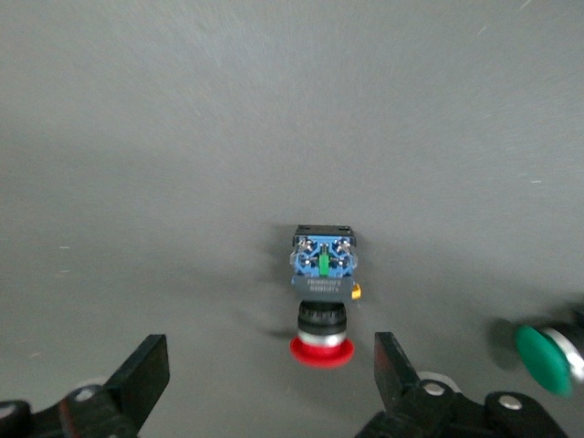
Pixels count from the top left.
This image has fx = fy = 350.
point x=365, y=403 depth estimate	24.4 cm
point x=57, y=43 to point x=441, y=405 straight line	26.4 cm
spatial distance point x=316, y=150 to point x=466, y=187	9.3 cm
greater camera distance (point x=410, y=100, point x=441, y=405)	point x=410, y=100
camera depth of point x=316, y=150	21.1 cm
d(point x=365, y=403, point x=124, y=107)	25.0 cm
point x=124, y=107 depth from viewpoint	21.3 cm
